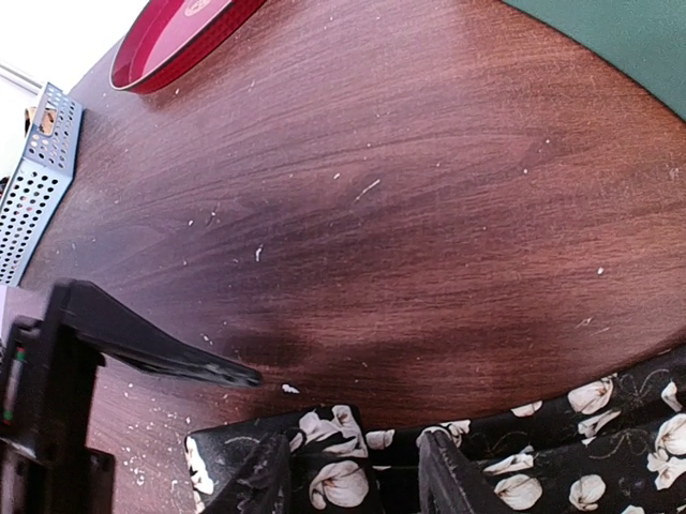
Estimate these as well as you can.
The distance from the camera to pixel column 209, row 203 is 210 millimetres.
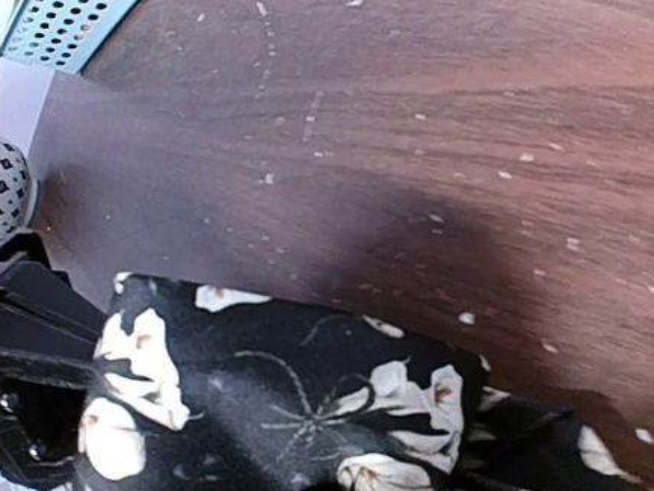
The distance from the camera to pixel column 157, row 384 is 89 millimetres.
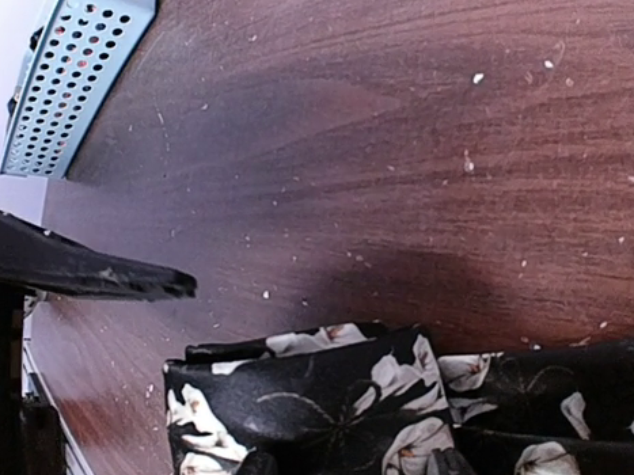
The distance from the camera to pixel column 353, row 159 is 151 millimetres.
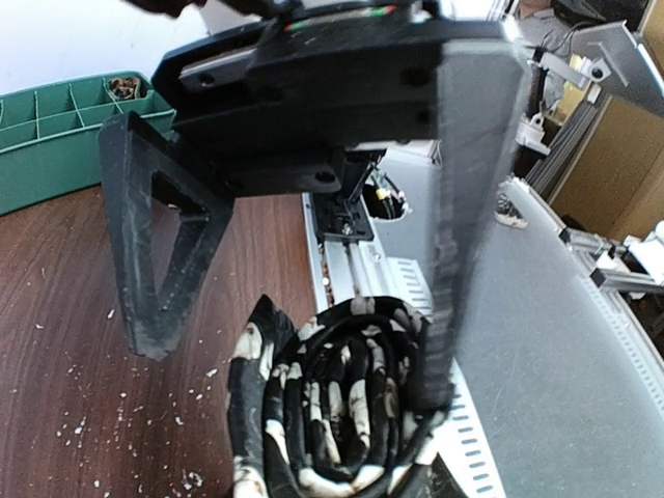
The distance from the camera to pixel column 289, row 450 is 65 millimetres.
